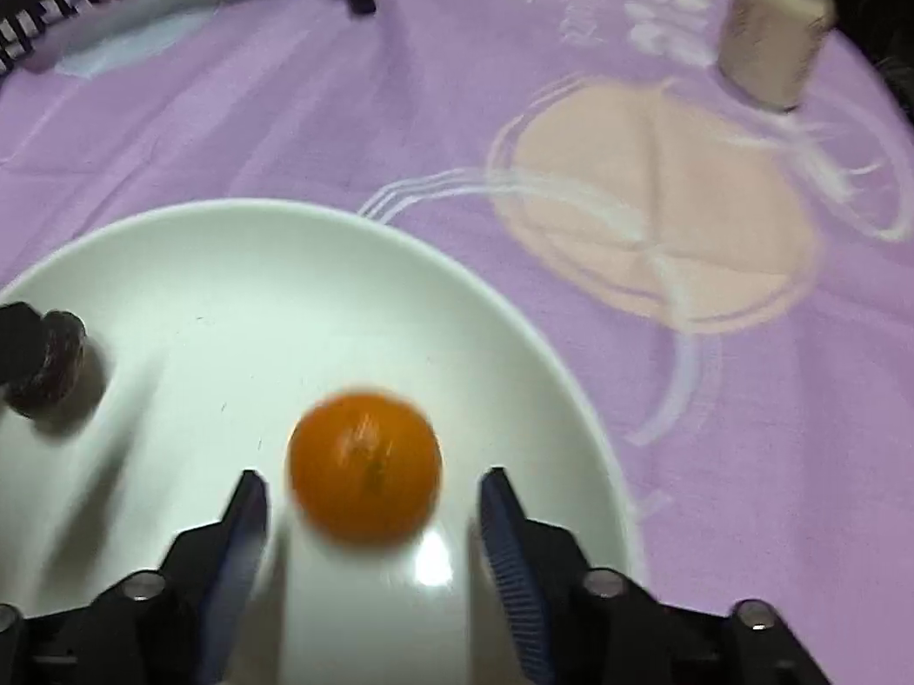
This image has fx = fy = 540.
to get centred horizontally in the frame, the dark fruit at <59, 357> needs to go right.
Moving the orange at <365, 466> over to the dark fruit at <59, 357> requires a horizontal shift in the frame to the left.
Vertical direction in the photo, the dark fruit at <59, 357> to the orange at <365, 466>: down.
